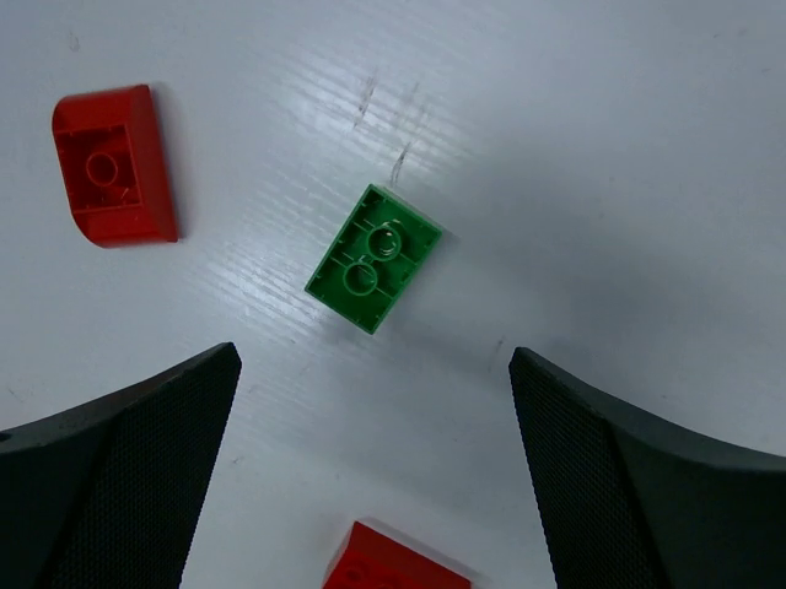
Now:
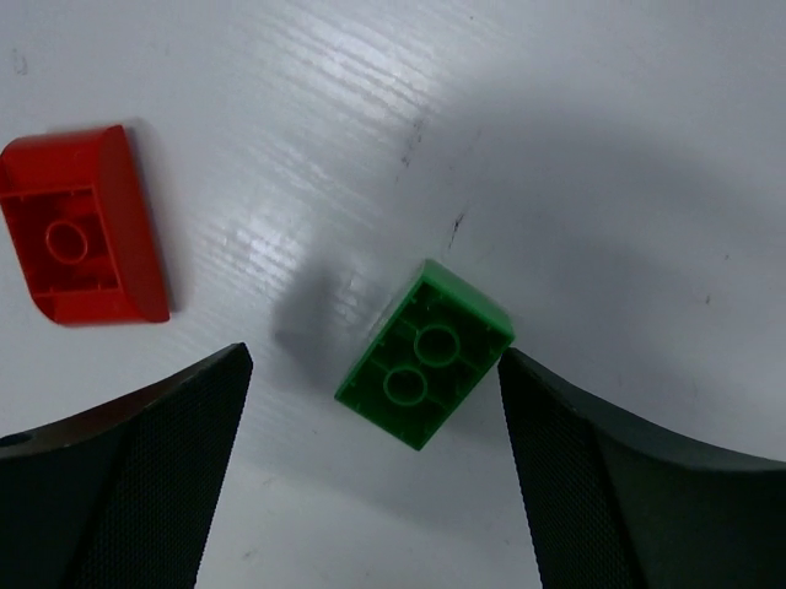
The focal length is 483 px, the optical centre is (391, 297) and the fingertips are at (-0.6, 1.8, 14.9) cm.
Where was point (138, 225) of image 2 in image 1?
[156, 161]
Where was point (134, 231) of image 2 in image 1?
[153, 164]
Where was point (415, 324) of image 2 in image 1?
[366, 226]
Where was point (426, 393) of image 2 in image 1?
[376, 281]
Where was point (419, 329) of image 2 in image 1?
[369, 231]
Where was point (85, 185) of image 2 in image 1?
[118, 123]
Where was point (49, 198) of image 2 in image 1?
[91, 134]
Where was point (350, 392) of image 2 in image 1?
[317, 283]
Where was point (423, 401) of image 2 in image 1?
[374, 291]
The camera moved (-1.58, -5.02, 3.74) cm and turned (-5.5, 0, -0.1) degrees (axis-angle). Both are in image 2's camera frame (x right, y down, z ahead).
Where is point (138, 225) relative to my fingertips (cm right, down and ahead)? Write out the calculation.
In image 1: (156, 161)
Lens distortion: small
Corrected for the turn = (156, 161) rotated by (5.5, 0, 0.1) degrees = (149, 109)
Parallax in y = 109 − 225 = -116 px
Pixels from centre = 109 − 297 = -188 px
Depth = (focal length × move down − pixels from centre × move ahead) / parallax = (483 × (-5.02) − (-188) × 3.74) / (-116) = (-2424.66 − (-703.12)) / (-116) = -1721.54 / (-116) = 14.8 cm
Right of the camera = (x − centre x) × depth / focal length = (138 − 391) × 14.8 / 483 = -7.8 cm
Down from the camera = (y − centre y) × depth / focal length = (225 − 297) × 14.8 / 483 = -2.2 cm
From the fingertips = (right, down, depth) − fingertips = (-7.8, -2.2, 14.8) − (-0.6, 1.8, 14.9) = (-7.2, -4.0, -0.1) cm
Between the fingers? no
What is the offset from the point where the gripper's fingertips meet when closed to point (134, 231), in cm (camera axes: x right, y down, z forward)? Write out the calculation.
In image 1: (153, 164)
Lens distortion: small
Corrected for the turn = (153, 164) rotated by (5.5, 0, 0.1) degrees = (146, 112)
Parallax in y = 112 − 231 = -119 px
Pixels from centre = 112 − 297 = -185 px
Depth = (focal length × move down − pixels from centre × move ahead) / parallax = (483 × (-5.02) − (-185) × 3.74) / (-119) = (-2424.66 − (-691.9)) / (-119) = -1732.76 / (-119) = 14.6 cm
Right of the camera = (x − centre x) × depth / focal length = (134 − 391) × 14.6 / 483 = -7.8 cm
Down from the camera = (y − centre y) × depth / focal length = (231 − 297) × 14.6 / 483 = -2.0 cm
From the fingertips = (right, down, depth) − fingertips = (-7.8, -2.0, 14.6) − (-0.6, 1.8, 14.9) = (-7.2, -3.8, -0.3) cm
Between the fingers? no
